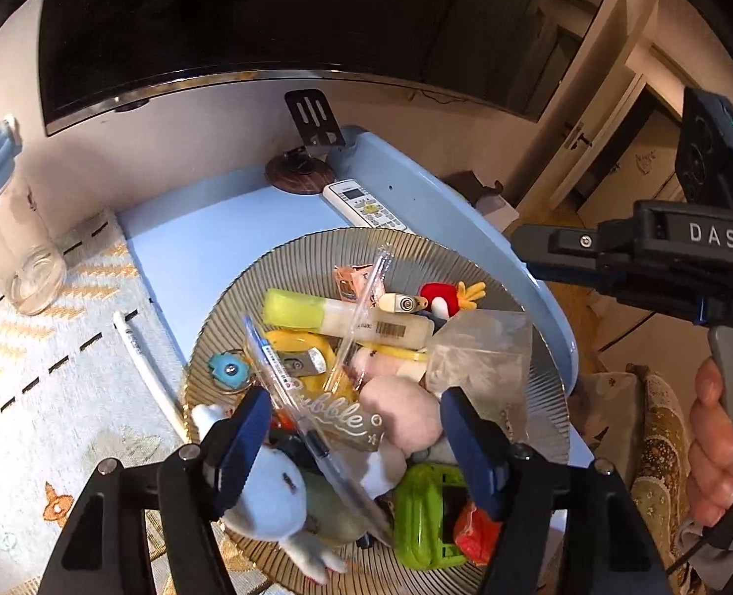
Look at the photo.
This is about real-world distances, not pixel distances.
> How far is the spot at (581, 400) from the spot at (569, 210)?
249.5 cm
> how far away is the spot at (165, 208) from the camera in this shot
27.3 cm
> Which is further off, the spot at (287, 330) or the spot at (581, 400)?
The spot at (581, 400)
